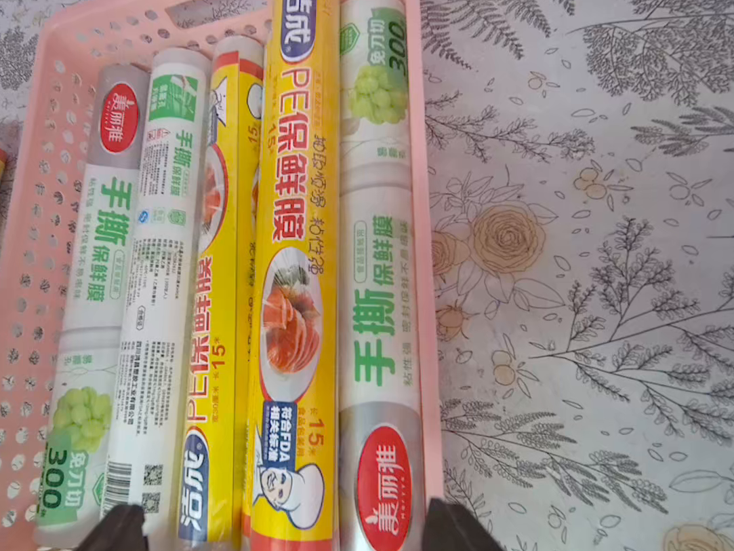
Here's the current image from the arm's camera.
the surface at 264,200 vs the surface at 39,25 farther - The surface at 39,25
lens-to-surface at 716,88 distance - 28.4cm
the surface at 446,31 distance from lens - 32.1cm
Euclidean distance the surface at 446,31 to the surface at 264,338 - 23.2cm
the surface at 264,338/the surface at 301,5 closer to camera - The surface at 264,338
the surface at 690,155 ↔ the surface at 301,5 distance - 22.1cm
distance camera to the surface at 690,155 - 27.8cm
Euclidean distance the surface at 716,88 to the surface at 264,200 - 24.8cm
